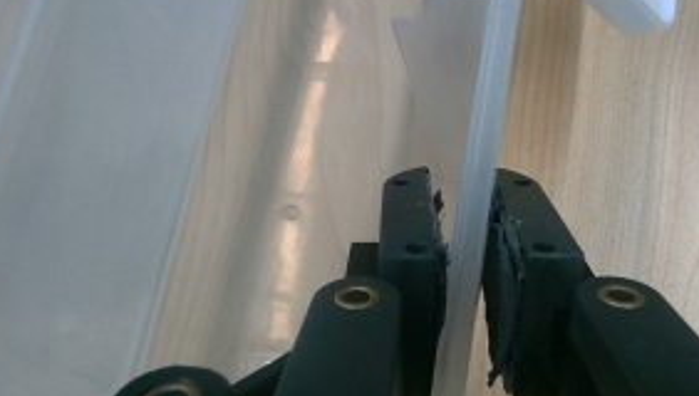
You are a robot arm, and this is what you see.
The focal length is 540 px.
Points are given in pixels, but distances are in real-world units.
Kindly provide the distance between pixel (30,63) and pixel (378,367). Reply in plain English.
The distance from pixel (30,63) to pixel (378,367) is 0.254 meters.

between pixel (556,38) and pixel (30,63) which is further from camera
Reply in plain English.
Of the two, pixel (556,38) and pixel (30,63), the farther is pixel (30,63).

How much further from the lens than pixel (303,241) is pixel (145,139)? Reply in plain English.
Pixel (145,139) is farther from the camera than pixel (303,241) by 0.034 meters.

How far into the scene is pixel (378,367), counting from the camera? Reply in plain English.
Pixel (378,367) lies at roughly 0.062 meters from the camera.

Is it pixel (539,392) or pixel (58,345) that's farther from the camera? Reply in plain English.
In this photo, of pixel (539,392) and pixel (58,345), the more distant one is pixel (58,345).

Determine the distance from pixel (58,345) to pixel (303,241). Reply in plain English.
Measured point to point, pixel (58,345) and pixel (303,241) are 0.101 meters apart.

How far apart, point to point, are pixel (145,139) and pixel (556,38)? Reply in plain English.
The segment joining pixel (145,139) and pixel (556,38) has a length of 0.165 meters.

